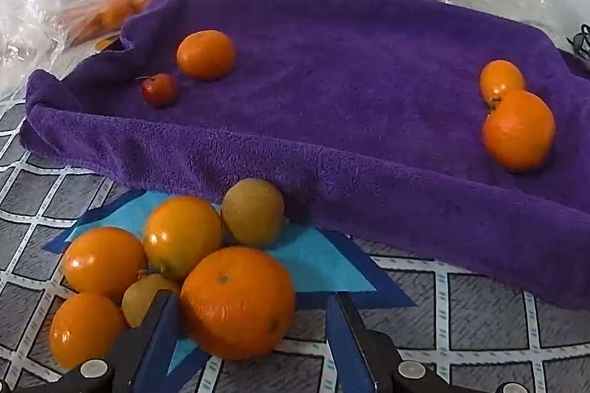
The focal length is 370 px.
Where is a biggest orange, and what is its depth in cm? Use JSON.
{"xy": [238, 303], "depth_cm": 11.1}
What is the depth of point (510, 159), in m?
0.143
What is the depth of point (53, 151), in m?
0.207
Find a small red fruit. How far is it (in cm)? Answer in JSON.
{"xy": [159, 90], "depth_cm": 21.6}
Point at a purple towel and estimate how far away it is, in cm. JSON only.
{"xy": [353, 113], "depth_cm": 19.6}
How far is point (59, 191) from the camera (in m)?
0.196
